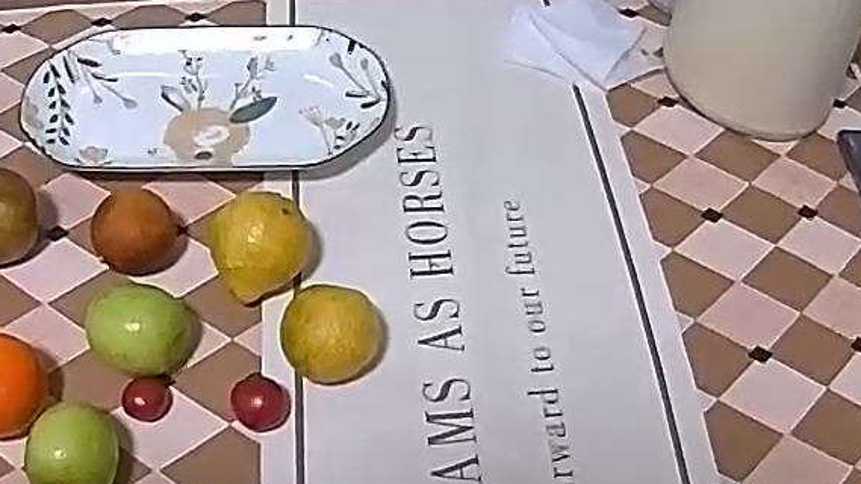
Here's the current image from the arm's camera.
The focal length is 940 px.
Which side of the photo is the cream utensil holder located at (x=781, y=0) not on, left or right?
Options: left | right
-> left
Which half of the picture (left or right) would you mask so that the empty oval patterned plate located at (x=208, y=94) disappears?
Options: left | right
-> left
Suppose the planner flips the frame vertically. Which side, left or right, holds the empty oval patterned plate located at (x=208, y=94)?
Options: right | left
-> left
